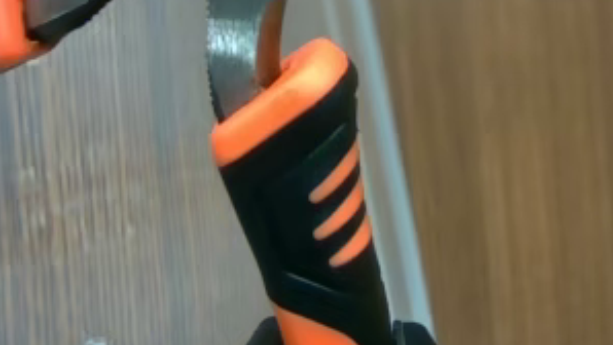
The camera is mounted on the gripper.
Along the viewing direction, how far away is pixel (546, 122)?
(1) 0.186 m (2) 0.344 m
Answer: 2
What distance separates pixel (459, 194) from pixel (546, 122)?
(1) 0.065 m (2) 0.035 m (3) 0.123 m
Answer: 1
Now determine: pixel (527, 210) or pixel (256, 152), which is farther from the camera?
(1) pixel (256, 152) (2) pixel (527, 210)
Answer: 2
What's the spatial distance between pixel (256, 152) and pixel (13, 267)?
(1) 0.213 m (2) 0.116 m
Answer: 1
Depth reading at pixel (19, 313)?
(1) 0.260 m (2) 0.066 m (3) 0.131 m (4) 0.033 m
Answer: 1
which is nearer, pixel (219, 13) or pixel (13, 267)
(1) pixel (13, 267) (2) pixel (219, 13)
Answer: 2
Need depth of pixel (459, 194) from the camera.
(1) 0.634 m (2) 0.327 m
Answer: 2
